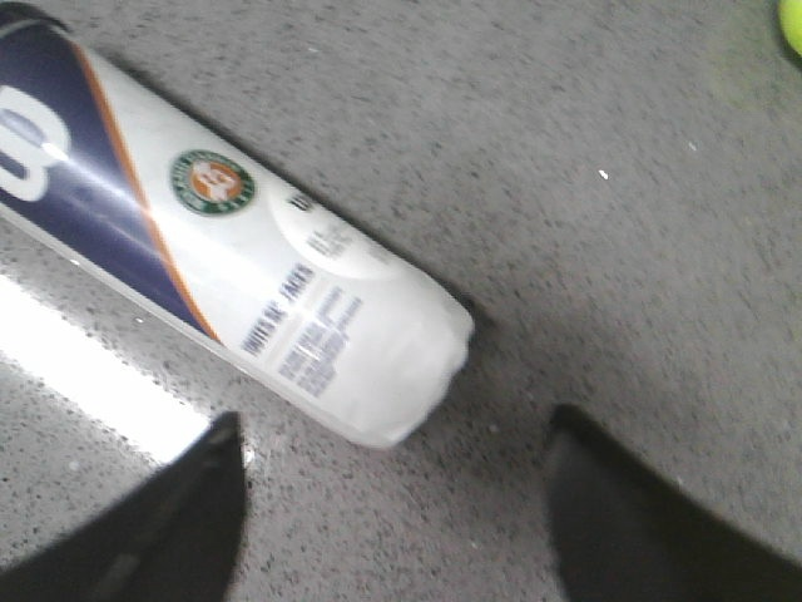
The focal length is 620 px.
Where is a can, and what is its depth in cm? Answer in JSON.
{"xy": [120, 182], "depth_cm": 21.0}
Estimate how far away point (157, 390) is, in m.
0.278
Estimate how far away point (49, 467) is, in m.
0.269
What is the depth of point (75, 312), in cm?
27.6
